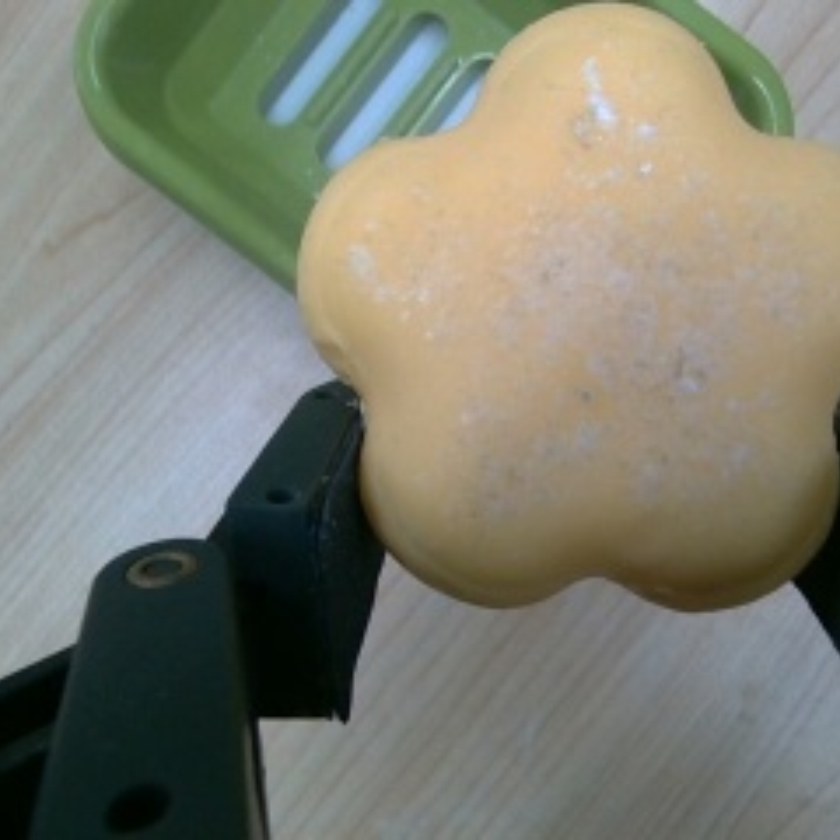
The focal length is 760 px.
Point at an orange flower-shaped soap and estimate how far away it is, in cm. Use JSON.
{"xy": [603, 271], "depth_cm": 6.9}
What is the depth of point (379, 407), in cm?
7.4
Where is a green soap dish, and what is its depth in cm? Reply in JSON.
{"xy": [243, 92], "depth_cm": 17.0}
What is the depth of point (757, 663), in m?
0.187
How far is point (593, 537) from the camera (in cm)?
7.2
